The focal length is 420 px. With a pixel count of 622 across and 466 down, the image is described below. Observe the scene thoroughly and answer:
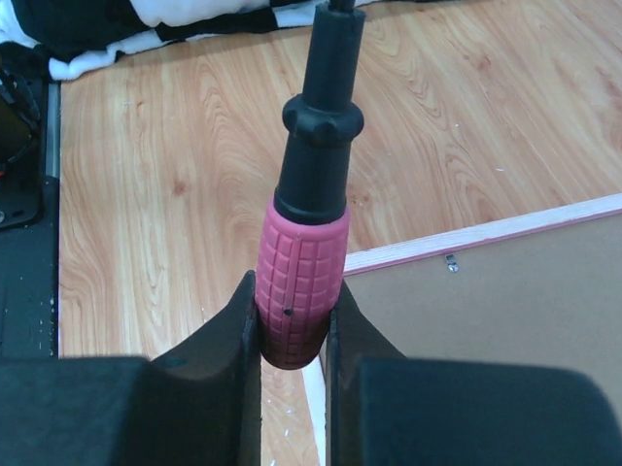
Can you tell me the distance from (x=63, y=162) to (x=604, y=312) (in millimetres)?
503

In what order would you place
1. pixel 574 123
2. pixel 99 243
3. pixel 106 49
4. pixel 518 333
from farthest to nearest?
pixel 106 49, pixel 574 123, pixel 99 243, pixel 518 333

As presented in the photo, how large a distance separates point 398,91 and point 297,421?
33.6 cm

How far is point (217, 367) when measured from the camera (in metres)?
0.074

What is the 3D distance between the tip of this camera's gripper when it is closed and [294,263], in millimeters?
53

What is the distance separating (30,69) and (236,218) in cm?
32.5

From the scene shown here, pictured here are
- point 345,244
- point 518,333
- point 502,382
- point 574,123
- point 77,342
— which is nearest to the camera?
point 502,382

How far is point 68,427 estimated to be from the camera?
36 millimetres

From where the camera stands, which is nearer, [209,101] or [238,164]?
[238,164]

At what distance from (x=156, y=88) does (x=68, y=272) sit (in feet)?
0.740

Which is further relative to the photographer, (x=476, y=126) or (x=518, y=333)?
(x=476, y=126)

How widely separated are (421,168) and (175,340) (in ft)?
0.865

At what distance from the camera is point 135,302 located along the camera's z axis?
348 mm

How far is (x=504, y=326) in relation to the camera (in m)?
0.307

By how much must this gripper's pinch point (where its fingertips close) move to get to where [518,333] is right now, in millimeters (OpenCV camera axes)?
(156, 55, 155)

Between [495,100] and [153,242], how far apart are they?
366mm

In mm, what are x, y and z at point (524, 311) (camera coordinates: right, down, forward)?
(161, 59, 311)

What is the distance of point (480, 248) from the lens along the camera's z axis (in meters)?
0.339

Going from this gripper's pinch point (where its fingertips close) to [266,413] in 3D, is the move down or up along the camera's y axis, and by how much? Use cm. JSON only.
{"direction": "down", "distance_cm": 11.1}

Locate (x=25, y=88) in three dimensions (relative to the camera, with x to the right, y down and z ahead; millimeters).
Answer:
(-311, -158, 456)

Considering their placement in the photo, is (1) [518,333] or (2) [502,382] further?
(1) [518,333]

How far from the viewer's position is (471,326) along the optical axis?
0.309 m

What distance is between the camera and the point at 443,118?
0.420m

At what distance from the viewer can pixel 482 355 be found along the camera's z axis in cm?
29.9

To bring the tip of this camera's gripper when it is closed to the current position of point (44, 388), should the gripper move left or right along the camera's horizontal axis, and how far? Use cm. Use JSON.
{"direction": "left", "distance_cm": 1.8}

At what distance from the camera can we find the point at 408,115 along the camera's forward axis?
42.6 cm

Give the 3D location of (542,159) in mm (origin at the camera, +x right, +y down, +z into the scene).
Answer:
(219, -69, 388)
